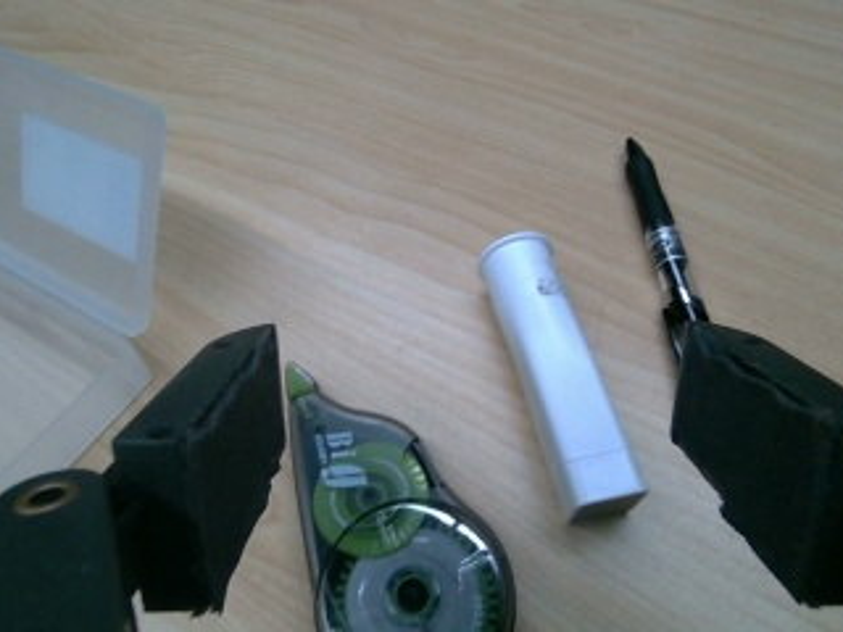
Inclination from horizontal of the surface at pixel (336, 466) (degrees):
1°
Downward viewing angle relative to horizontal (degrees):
54°
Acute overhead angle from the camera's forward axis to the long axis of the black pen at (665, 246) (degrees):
3°
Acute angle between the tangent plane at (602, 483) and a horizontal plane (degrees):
3°
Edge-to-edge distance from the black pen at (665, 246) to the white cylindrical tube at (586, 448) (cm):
3.7 centimeters
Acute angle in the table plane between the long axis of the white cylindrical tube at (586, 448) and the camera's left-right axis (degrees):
80°
